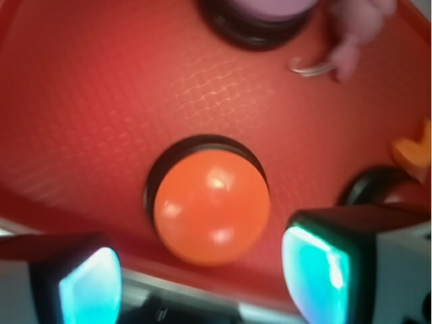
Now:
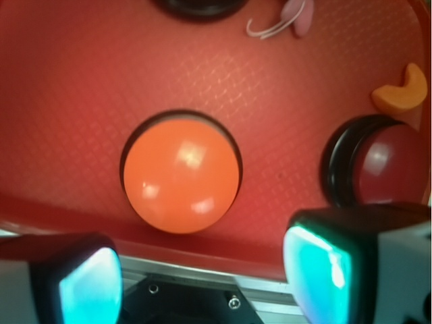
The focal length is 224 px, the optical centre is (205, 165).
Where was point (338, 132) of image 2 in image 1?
[356, 177]
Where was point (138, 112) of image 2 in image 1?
[171, 130]
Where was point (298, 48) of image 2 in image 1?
[335, 91]
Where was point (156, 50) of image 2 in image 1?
[201, 70]
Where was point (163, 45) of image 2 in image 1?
[208, 66]
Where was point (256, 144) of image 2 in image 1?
[281, 178]
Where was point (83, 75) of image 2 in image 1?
[119, 81]
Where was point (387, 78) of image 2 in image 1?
[406, 132]
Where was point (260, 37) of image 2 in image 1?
[303, 75]
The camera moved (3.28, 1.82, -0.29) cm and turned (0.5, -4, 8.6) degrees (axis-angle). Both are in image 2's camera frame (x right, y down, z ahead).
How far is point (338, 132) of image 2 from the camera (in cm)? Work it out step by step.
Match in image 1: (356, 177)
Lens distortion: too large to triangulate
Depth ≈ 17.1 cm
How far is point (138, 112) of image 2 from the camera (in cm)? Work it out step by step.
Match in image 1: (171, 130)
Lens distortion: small
Corrected for the turn = (171, 130) rotated by (-0.5, 4, -8.6) degrees = (182, 137)
Disparity in x = 182 - 138 = 44 px
Pixels from centre = 182 - 205 = -23 px
Depth = (focal length × move right - pixels from centre × move ahead) / disparity = (224 × 3.28 - (-23) × (-0.29)) / 44 = (734.72 - 6.67) / 44 = 728.05 / 44 = 16.5 cm
